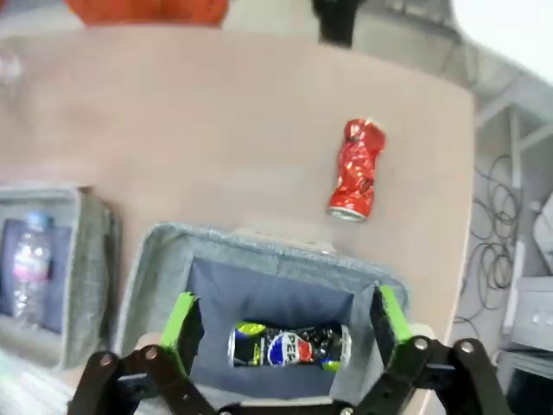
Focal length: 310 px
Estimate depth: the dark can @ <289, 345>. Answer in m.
That's 0.319 meters.
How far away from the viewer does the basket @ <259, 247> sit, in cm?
The camera is 30.7 centimeters from the basket @ <259, 247>.
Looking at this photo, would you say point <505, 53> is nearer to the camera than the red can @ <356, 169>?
No.
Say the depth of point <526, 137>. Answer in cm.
115.2 centimeters.
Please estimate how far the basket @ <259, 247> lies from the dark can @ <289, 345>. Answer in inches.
Just about 4.5 inches.
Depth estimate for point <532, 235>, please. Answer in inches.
Looks like 46.6 inches.
